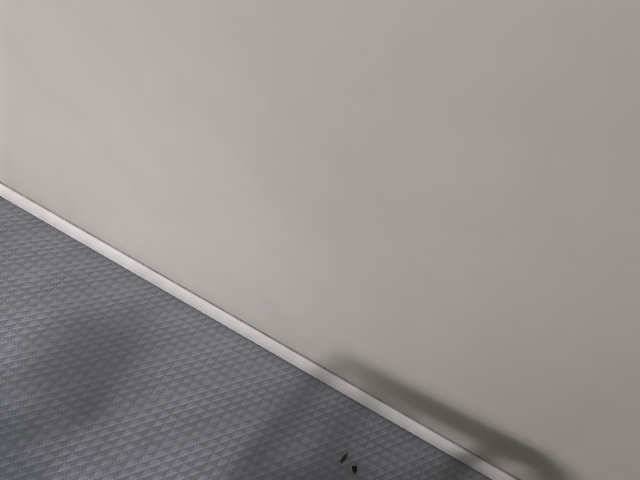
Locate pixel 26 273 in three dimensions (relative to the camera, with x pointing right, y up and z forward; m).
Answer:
(-0.954, -0.109, 1.221)

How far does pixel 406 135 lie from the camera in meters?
0.447

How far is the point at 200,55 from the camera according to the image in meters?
0.496

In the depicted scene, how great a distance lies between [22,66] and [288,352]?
3.133 feet

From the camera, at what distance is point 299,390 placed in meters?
1.224

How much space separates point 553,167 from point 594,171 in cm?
3.6

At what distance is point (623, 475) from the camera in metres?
0.830

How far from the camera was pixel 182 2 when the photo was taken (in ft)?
1.474

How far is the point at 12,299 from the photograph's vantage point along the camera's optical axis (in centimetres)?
117.1

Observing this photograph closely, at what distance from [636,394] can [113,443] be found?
47.64 inches

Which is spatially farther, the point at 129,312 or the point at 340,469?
the point at 129,312

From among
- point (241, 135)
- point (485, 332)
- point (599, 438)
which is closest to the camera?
point (241, 135)

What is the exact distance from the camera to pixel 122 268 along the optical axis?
4.266 ft

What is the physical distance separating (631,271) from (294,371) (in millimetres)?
1008

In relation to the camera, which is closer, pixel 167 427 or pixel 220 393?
pixel 167 427

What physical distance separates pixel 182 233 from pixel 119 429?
2.008ft

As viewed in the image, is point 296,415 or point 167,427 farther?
point 296,415

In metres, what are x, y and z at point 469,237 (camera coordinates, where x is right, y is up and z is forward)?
(0.207, 0.003, 0.520)

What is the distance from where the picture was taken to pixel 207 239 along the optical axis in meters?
0.887

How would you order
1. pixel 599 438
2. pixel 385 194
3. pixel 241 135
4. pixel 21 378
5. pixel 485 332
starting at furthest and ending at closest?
pixel 21 378 > pixel 599 438 > pixel 485 332 > pixel 241 135 > pixel 385 194

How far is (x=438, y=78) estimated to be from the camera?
0.382 meters

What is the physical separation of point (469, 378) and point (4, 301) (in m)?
1.353

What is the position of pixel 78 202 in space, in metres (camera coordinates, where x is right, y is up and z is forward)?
(-0.697, 0.108, 1.083)
